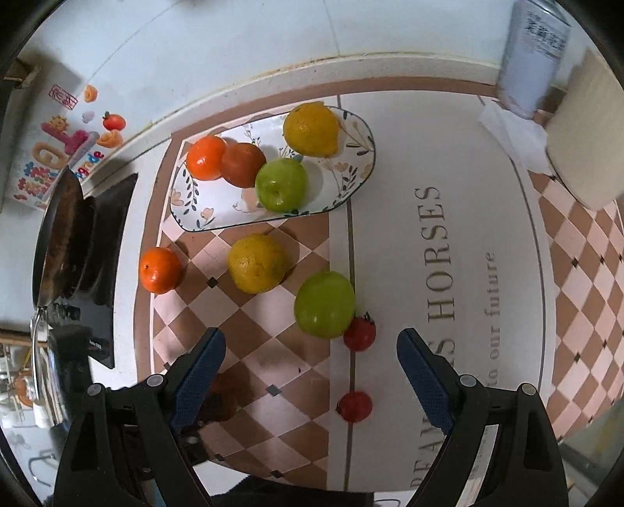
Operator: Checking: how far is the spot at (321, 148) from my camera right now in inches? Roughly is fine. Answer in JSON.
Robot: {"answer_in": 9}
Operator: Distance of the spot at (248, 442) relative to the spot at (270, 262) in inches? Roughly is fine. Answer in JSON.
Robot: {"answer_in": 9}
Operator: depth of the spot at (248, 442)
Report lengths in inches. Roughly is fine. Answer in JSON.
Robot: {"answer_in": 9}
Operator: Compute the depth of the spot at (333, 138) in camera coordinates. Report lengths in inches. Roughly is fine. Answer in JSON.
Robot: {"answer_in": 9}
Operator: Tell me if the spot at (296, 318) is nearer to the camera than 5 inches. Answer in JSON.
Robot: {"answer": false}
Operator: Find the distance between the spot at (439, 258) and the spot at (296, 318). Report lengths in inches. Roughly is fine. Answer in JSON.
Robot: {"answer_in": 6}
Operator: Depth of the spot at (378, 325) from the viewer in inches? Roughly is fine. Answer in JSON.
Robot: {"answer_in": 9}
